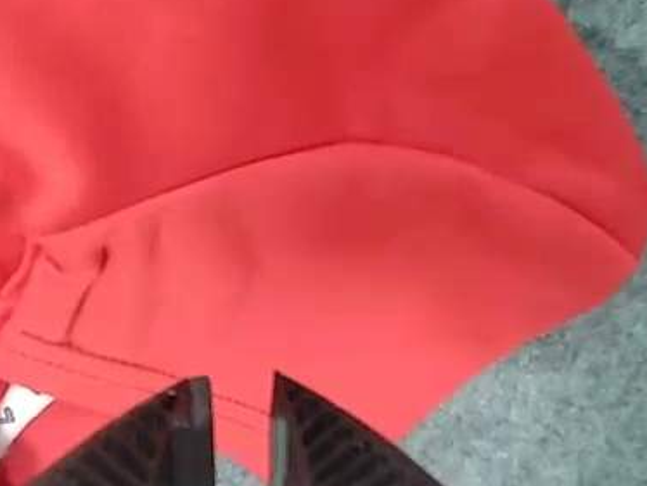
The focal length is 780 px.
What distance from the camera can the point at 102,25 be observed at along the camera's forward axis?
0.098m

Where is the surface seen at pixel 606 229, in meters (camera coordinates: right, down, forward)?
(0.059, -0.003, 0.169)

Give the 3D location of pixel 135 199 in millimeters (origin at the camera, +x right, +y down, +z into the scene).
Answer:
(-29, -7, 117)

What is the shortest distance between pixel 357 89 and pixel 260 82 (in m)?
0.025

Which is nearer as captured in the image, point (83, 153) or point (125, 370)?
point (83, 153)

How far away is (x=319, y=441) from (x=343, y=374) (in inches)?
2.73

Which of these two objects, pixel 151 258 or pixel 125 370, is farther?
pixel 125 370

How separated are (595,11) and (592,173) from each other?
35mm

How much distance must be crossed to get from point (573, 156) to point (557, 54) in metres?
0.021

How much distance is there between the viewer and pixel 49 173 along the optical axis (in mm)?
106

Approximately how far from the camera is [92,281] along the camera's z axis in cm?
12.6

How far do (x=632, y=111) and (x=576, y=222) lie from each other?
1.24 inches

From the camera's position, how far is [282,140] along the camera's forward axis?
0.132m

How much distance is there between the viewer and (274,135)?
0.129 m

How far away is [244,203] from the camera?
0.439 ft

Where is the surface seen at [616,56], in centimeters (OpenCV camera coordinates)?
(6.2, -4.0, 17.5)

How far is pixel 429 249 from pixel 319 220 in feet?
0.092

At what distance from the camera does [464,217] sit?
0.163 meters

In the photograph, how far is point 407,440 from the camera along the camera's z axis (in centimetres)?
19.6

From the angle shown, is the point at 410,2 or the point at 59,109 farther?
the point at 410,2

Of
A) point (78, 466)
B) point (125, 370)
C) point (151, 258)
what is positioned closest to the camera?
point (78, 466)

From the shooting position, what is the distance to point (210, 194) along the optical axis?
0.126 m

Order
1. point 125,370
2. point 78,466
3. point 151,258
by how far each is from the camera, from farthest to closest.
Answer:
point 125,370, point 151,258, point 78,466
